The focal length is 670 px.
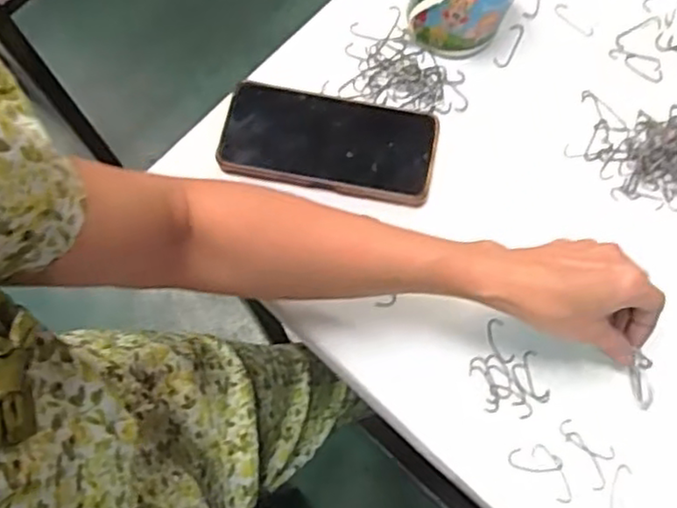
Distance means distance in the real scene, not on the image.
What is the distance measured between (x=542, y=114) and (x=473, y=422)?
25.6 centimetres

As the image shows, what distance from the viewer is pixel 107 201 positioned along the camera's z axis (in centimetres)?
35.5

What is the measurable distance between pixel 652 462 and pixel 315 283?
0.267 m

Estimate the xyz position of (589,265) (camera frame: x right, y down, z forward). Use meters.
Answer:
(0.161, 0.008, 0.424)

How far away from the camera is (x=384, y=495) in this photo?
1174 millimetres

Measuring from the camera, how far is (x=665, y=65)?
56.1cm

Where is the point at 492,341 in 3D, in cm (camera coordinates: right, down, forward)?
(11.4, 6.5, 49.2)

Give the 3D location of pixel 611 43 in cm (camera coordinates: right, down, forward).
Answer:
(23.5, -18.1, 57.0)

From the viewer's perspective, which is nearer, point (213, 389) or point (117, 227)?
point (117, 227)

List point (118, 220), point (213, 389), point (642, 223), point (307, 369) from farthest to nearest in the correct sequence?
point (307, 369)
point (213, 389)
point (642, 223)
point (118, 220)

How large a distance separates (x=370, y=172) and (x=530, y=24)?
204mm

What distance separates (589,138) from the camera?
0.539 metres

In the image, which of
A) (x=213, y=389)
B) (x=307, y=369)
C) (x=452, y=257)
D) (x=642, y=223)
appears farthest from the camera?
(x=307, y=369)

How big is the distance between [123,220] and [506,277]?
0.756 ft

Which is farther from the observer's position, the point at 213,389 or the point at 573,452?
the point at 213,389

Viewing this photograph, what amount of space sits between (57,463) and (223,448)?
0.843 feet

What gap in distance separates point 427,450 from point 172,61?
1.410 meters

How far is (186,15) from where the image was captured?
1.623m

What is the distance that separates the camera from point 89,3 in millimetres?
1579

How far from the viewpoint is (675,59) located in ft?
1.849

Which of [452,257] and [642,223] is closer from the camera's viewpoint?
[452,257]

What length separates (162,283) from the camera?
16.42 inches

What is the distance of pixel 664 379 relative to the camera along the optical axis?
18.77 inches
